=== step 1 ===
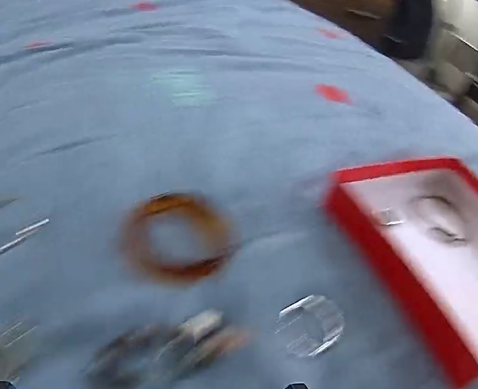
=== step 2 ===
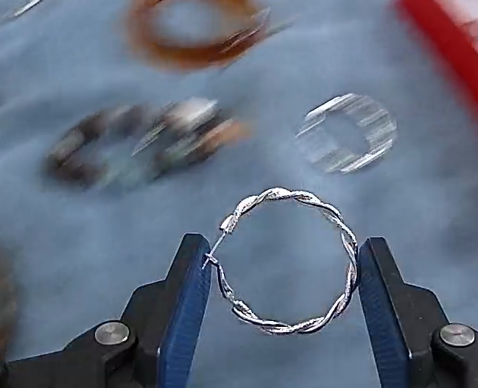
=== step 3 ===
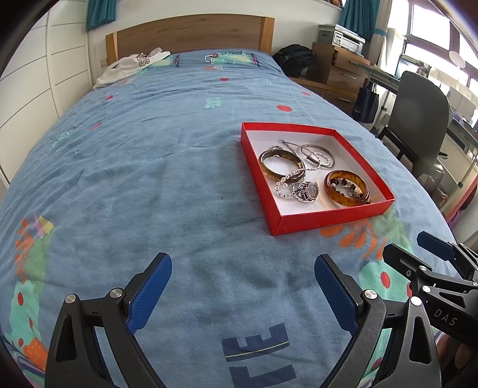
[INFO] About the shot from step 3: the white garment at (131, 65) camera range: 85.0 centimetres
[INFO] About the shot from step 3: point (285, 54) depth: 121.7 centimetres
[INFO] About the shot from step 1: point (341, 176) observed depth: 36.9 centimetres
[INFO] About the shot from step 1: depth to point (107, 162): 35.9 centimetres
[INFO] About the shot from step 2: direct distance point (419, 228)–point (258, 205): 7.4 centimetres
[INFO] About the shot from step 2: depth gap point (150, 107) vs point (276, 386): 5.7 centimetres
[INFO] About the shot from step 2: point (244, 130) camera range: 21.8 centimetres
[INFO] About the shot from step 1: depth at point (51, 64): 49.6 centimetres
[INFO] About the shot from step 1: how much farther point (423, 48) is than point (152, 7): 101.5 centimetres
